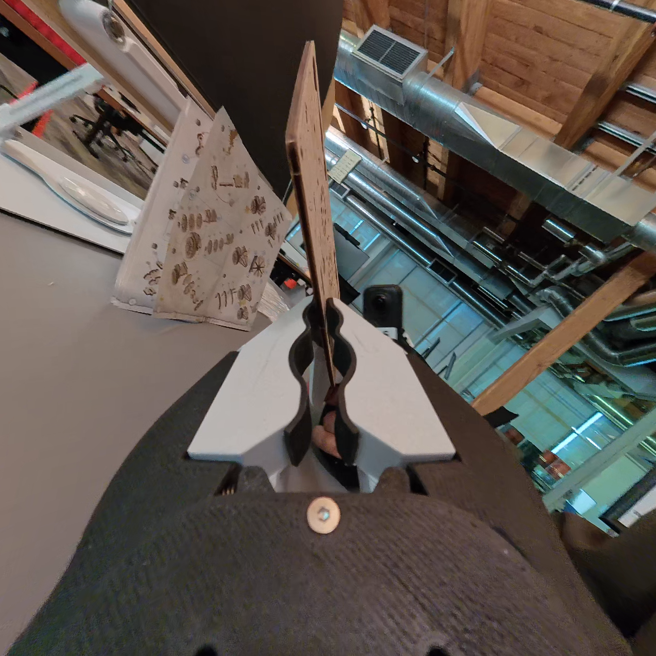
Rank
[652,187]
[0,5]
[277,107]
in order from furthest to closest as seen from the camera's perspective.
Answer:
[652,187] > [0,5] > [277,107]

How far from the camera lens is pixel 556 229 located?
2.517m

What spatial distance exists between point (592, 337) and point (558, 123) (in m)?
2.377

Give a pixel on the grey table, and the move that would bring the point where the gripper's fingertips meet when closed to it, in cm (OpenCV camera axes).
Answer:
(71, 355), offset (-13.6, 2.9, -0.7)

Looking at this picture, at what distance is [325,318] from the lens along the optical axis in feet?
0.425

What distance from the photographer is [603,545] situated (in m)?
0.281

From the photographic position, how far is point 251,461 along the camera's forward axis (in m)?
0.064

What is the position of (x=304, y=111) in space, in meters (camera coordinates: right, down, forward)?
(-0.007, -0.067, 0.085)

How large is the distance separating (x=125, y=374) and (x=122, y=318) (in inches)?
2.30

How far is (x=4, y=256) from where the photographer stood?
0.163 metres

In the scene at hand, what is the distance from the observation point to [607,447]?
2.986 m

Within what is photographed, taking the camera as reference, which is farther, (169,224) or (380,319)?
(380,319)

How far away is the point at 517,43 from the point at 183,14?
3654 mm

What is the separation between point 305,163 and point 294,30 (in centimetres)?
34.2

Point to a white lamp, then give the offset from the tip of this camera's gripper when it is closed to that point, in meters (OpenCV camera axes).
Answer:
(89,199), offset (-0.245, -0.118, 0.130)

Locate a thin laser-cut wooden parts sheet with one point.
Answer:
[312,177]

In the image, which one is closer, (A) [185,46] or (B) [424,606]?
(B) [424,606]

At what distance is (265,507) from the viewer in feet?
0.168

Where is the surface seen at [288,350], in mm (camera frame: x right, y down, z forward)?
(-14, 8, 96)

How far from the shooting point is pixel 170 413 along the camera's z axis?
0.241ft
